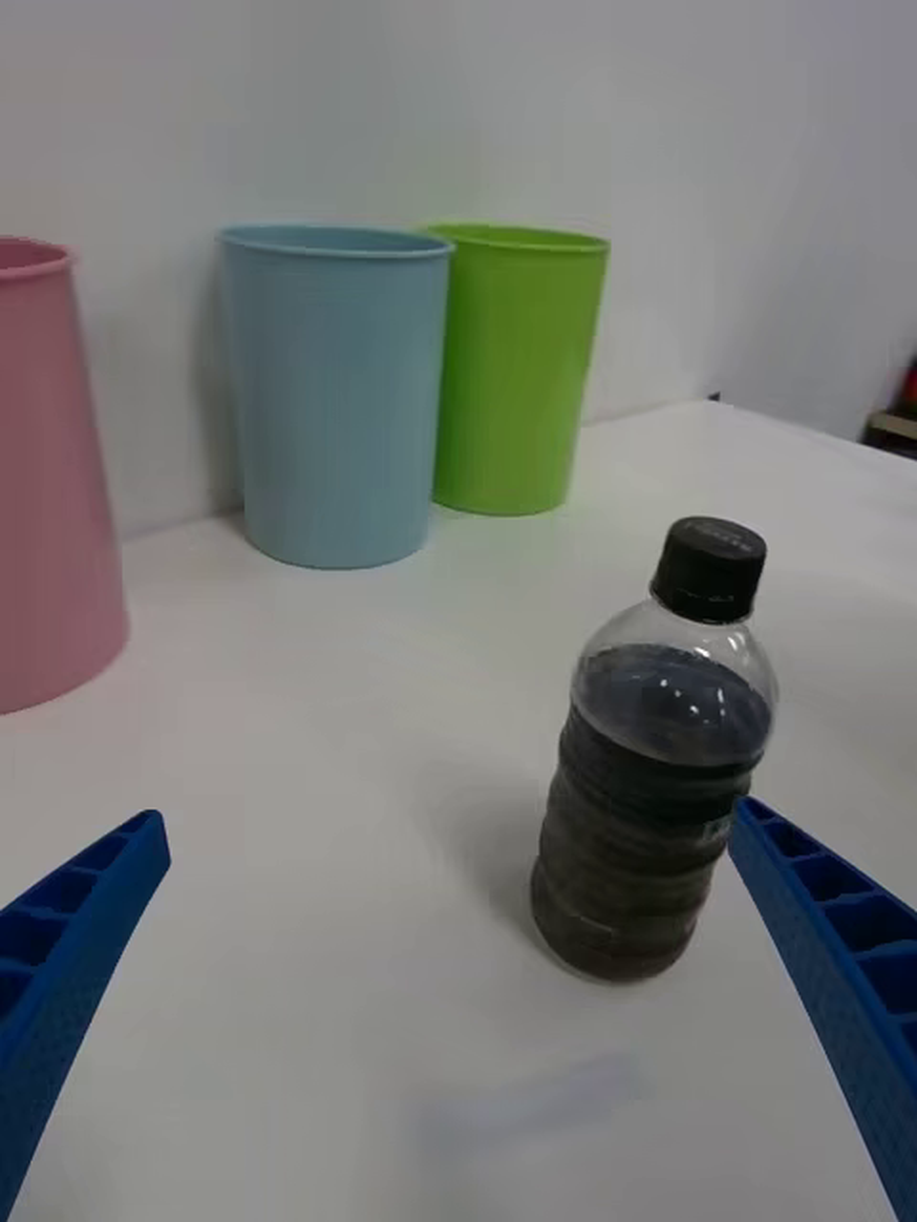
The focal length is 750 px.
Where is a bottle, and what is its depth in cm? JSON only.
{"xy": [658, 739], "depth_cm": 23.6}
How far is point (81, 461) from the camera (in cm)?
39.1
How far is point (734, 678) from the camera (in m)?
0.235
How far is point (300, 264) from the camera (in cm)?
45.0
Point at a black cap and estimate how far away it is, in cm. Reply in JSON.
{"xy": [705, 569], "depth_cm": 22.0}
